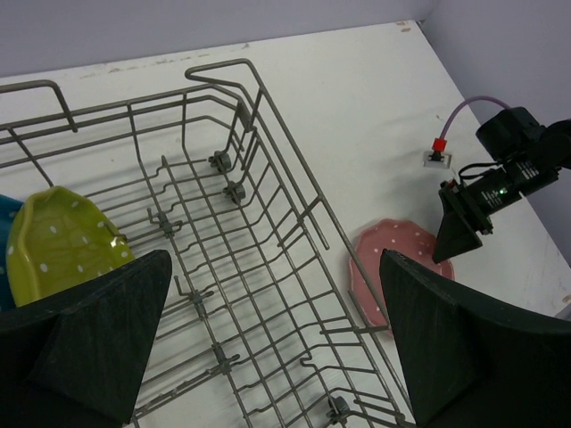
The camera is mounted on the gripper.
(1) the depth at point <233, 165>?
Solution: Approximately 19.4 in.
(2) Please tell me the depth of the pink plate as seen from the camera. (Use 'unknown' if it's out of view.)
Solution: Approximately 22.6 in.
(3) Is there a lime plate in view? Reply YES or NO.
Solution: YES.
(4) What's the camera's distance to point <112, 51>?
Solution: Approximately 20.4 in.
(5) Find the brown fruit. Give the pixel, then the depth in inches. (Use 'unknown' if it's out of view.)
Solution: unknown
